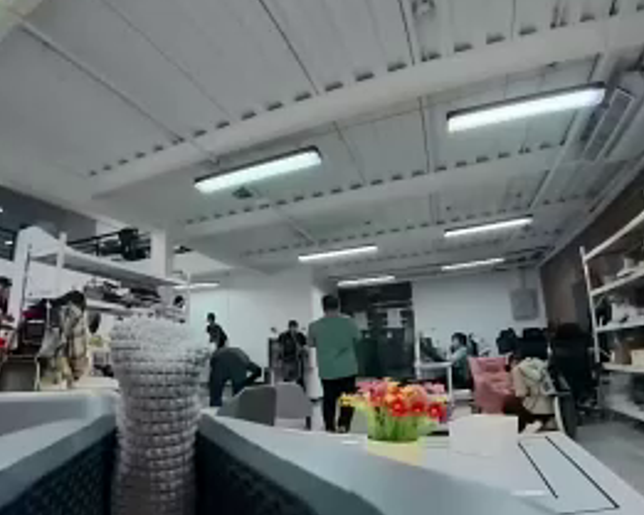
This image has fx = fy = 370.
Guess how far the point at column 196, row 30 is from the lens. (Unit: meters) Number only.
2.036

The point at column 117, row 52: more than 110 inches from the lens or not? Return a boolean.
false

